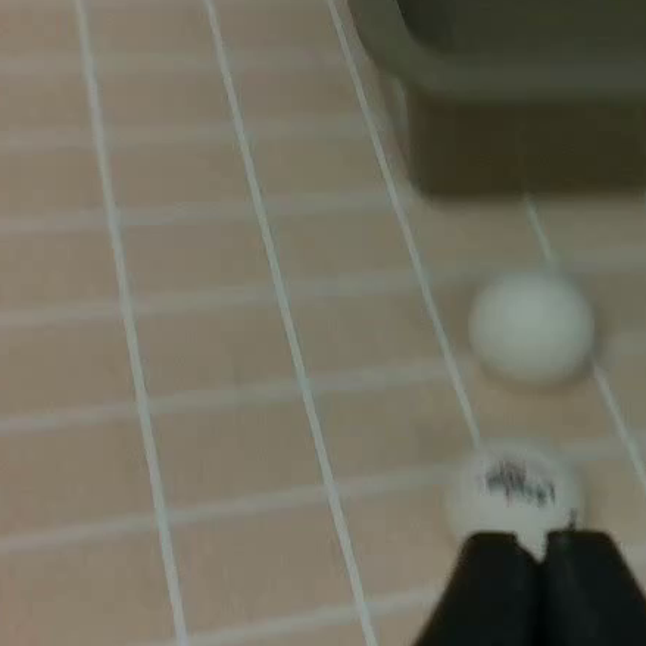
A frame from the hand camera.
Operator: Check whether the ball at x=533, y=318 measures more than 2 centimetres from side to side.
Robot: yes
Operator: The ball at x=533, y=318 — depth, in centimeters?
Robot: 42 centimetres
